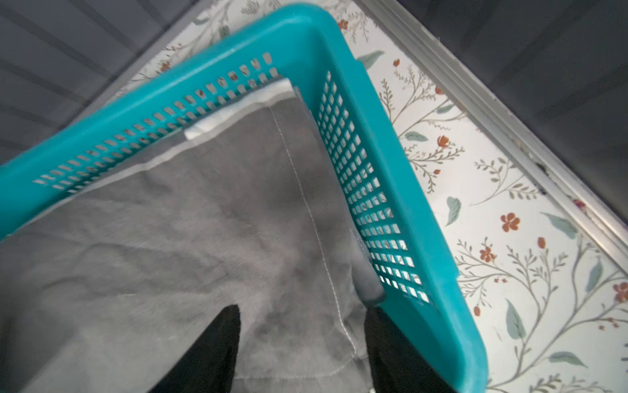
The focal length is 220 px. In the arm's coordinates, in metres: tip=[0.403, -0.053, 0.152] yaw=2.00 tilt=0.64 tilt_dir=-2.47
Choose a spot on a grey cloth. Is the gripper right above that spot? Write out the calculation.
Grey cloth: pixel (221, 228)
Spot straight below the gripper: (324, 285)
Gap right in the image ≈ -0.075 m
Gap up in the image ≈ 0.038 m
Image right, in the arm's axes = (cos(yaw), sin(yaw)) = (cos(2.00), sin(2.00)) = (-0.416, 0.909)
Image up, in the arm's axes = (-sin(yaw), cos(yaw)) = (-0.909, -0.416)
Move = gap right × image right + gap up × image up = -0.075 × (-0.416, 0.909) + 0.038 × (-0.909, -0.416) = (-0.003, -0.084) m
New position = tip + move = (0.403, -0.053) + (-0.003, -0.084) = (0.400, -0.137) m
Distance to move = √((-0.003)² + (-0.084)²) = 0.084 m
Lined up (within 0.02 m)? 0.084 ≥ 0.02, so no
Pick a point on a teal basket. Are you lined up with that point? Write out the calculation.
Teal basket: pixel (293, 45)
Spot straight below the gripper: (324, 285)
Gap right in the image ≈ -0.021 m
Gap up in the image ≈ 0.167 m
Image right, in the arm's axes = (cos(yaw), sin(yaw)) = (cos(2.00), sin(2.00)) = (-0.416, 0.909)
Image up, in the arm's axes = (-sin(yaw), cos(yaw)) = (-0.909, -0.416)
Move = gap right × image right + gap up × image up = -0.021 × (-0.416, 0.909) + 0.167 × (-0.909, -0.416) = (-0.143, -0.089) m
New position = tip + move = (0.403, -0.053) + (-0.143, -0.089) = (0.260, -0.142) m
Distance to move = √((-0.143)² + (-0.089)²) = 0.168 m
Lined up (within 0.02 m)? 0.168 ≥ 0.02, so no
